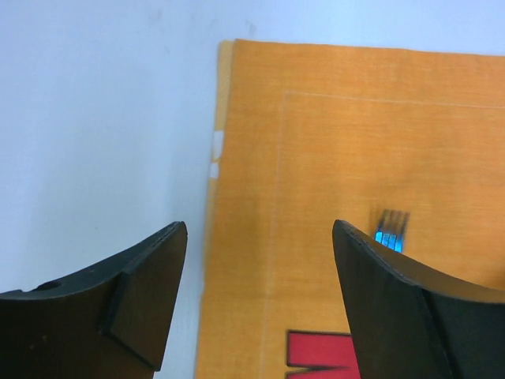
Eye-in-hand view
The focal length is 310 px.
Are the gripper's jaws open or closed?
The gripper is open, with a clear gap between its two dark fingers.
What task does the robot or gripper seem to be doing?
It seems to be reaching toward or moving over small items on an orange mat, perhaps to pick one up.
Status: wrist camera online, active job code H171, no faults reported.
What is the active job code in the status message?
The active job code is H171.
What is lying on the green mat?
The mat is orange, not green.
From the tips of the fingers, how far forward along the approach axis is the fork at 391,225 in centimeters? Answer in JSON.
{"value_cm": 5.0}
